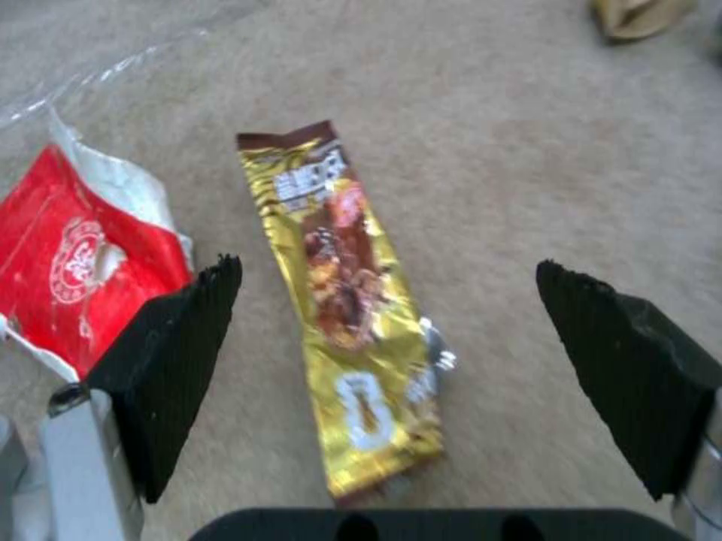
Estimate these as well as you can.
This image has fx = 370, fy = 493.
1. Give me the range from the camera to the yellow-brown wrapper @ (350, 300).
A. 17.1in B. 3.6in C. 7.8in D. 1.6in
C
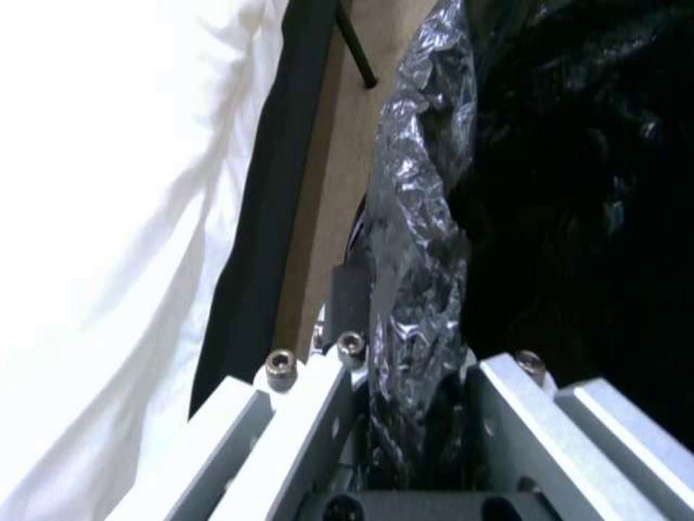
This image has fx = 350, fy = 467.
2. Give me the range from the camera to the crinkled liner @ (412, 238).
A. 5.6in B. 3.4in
B
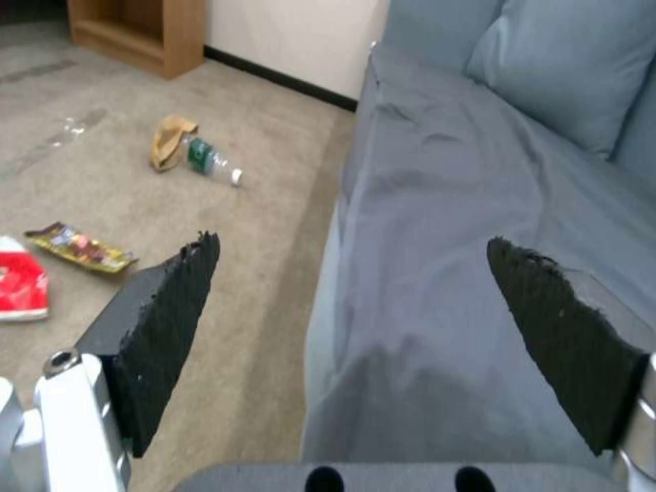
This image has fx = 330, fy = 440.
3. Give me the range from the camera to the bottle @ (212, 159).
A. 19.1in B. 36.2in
B
